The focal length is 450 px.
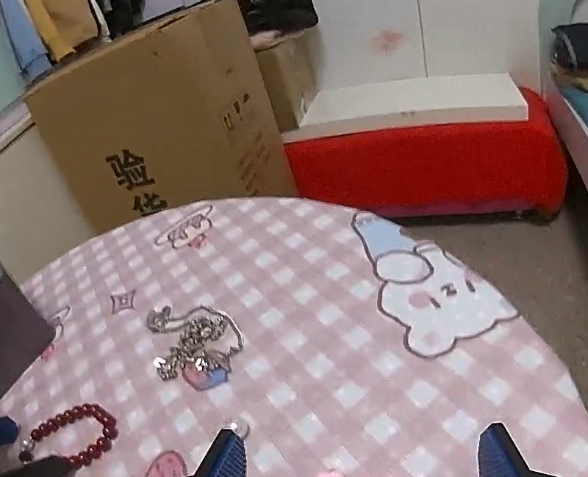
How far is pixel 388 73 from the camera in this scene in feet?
4.64

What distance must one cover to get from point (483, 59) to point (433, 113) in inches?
14.37

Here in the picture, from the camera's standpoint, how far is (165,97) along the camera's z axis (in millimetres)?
826

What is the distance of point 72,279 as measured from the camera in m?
0.37

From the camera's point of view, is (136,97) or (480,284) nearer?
(480,284)

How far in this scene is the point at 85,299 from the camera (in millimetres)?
335

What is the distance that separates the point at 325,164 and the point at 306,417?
43.89 inches

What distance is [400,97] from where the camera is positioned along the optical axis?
1264 millimetres

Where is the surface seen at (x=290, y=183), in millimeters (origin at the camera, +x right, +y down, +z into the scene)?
(-11, -153, 1248)

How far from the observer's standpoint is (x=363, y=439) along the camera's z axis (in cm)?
17.8

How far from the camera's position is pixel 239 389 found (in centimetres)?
22.0

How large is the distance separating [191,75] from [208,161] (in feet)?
0.61

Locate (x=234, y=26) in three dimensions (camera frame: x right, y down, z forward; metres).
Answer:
(-0.149, -0.495, 0.968)

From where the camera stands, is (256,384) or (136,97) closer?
(256,384)

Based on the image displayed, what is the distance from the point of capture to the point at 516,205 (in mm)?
1203

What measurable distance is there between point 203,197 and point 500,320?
0.84 m

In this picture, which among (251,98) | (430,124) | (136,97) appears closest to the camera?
(136,97)
